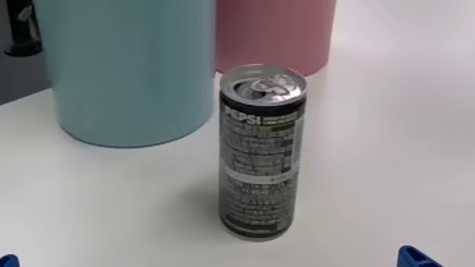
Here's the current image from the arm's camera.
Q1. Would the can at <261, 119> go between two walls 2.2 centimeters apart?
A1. No

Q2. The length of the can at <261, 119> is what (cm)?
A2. 11 centimeters

